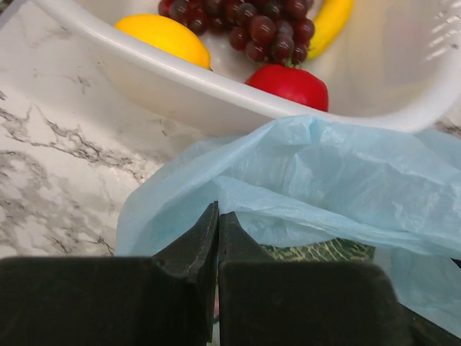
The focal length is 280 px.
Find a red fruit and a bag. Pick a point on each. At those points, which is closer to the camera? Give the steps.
Red fruit: at (293, 84), depth ≈ 22.0 cm
Bag: at (306, 180), depth ≈ 14.9 cm
Compare the depths: 14.9 < 22.0
Answer: bag
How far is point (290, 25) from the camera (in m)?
0.247
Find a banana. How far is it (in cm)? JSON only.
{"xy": [332, 18], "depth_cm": 30.0}
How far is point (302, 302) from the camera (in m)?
0.031
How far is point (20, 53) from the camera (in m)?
0.259
